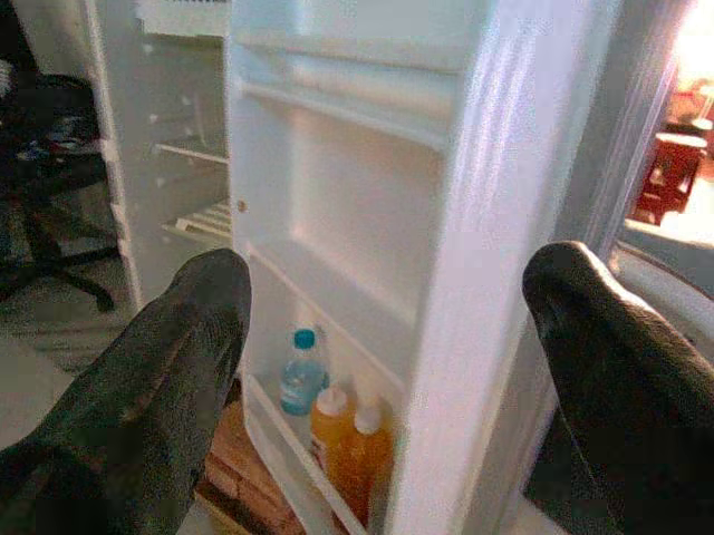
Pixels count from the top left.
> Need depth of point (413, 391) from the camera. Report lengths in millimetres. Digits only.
294
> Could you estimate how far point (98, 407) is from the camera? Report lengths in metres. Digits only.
0.057
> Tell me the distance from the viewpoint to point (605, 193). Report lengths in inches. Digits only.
10.0
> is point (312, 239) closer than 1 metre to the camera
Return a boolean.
true
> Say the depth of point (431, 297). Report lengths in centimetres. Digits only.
26.0
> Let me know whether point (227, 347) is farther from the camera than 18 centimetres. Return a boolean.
false
